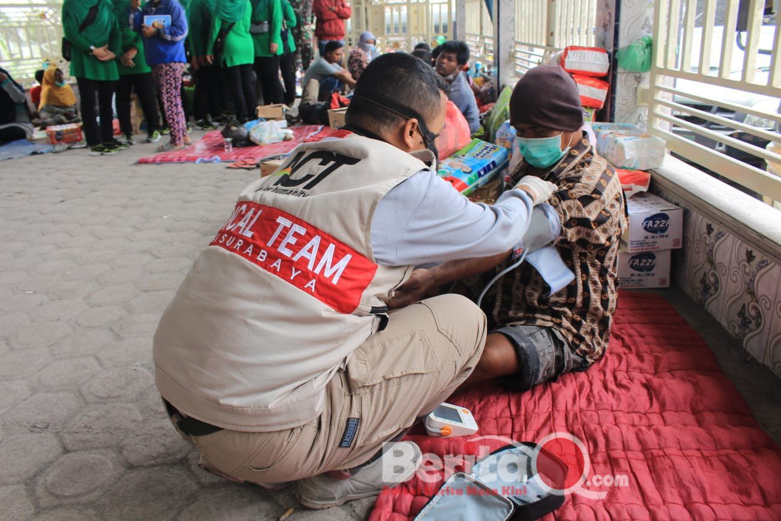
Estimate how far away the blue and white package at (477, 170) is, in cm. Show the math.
Edge pixels: (450, 183), (503, 146)
Actual size ≈ 32.4 cm
Size in pixels = √((503 - 450)² + (183 - 146)²) = 65 px
Focal length ≈ 590 px
Distance from the camera = focal length · actual size / size in pixels = 590 · 32.4 / 65 = 294.1 cm
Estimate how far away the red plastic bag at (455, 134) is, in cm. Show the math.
Edge pixels: (456, 105), (440, 160)
Actual size ≈ 32.6 cm
Size in pixels = √((456 - 440)² + (160 - 105)²) = 57 px
Distance from the camera = focal length · actual size / size in pixels = 590 · 32.6 / 57 = 337.4 cm
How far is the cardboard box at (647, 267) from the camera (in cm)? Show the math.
Edge pixels: (617, 269), (671, 269)
Actual size ≈ 27.1 cm
Size in pixels = 671 - 617 = 54 px
Distance from the camera = focal length · actual size / size in pixels = 590 · 27.1 / 54 = 296.1 cm
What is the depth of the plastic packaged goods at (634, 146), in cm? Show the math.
Edge pixels: (595, 144), (666, 150)
Actual size ≈ 37.1 cm
Size in pixels = √((666 - 595)² + (150 - 144)²) = 71 px
Distance from the camera = focal length · actual size / size in pixels = 590 · 37.1 / 71 = 308.3 cm
